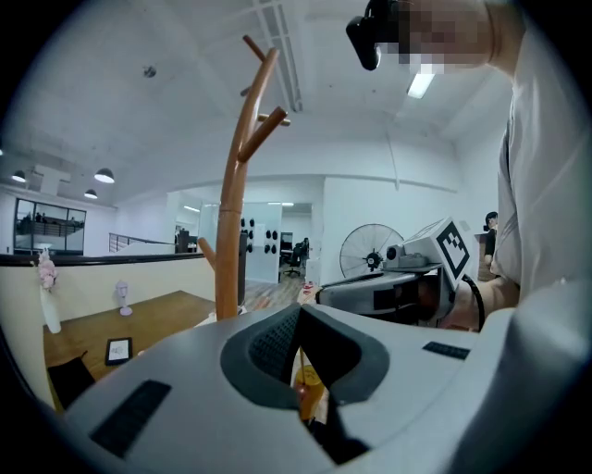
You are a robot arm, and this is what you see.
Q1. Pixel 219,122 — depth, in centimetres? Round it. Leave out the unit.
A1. 214

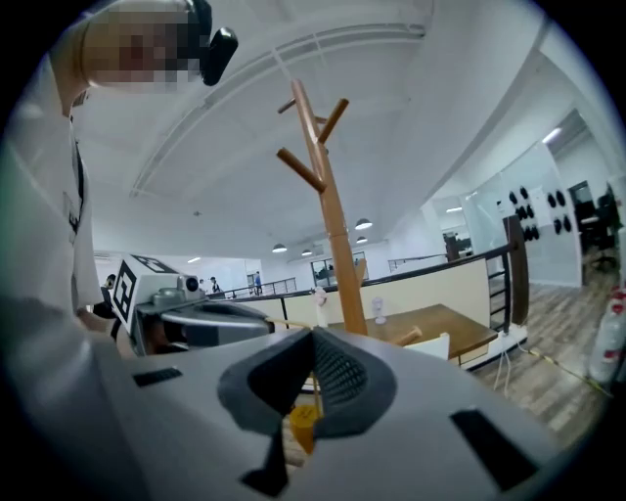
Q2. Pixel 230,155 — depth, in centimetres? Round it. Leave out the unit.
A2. 230

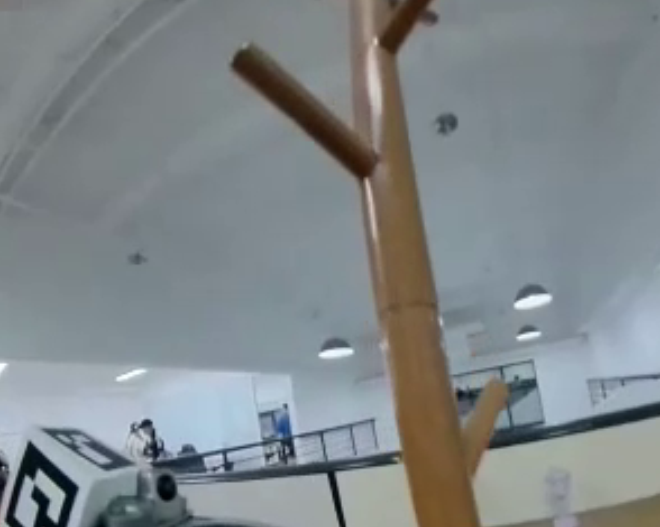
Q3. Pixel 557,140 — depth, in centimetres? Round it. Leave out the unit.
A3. 291

